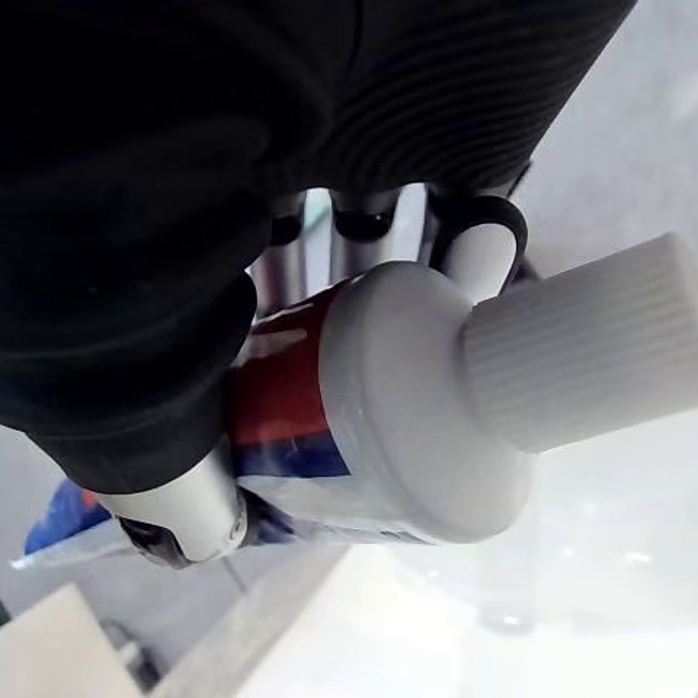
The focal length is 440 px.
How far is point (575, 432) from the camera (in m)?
0.065
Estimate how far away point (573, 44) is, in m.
0.061
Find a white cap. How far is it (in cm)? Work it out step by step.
Position in the image: (610, 345)
Opposite edges: (565, 271), (621, 426)
Apparent span = √((621 − 565)² + (426 − 271)²) = 165 px
True span ≈ 2.3 cm
Depth = focal length × true span / apparent span = 440 × 2.3 / 165 = 6.1 cm
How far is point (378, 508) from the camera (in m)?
0.069
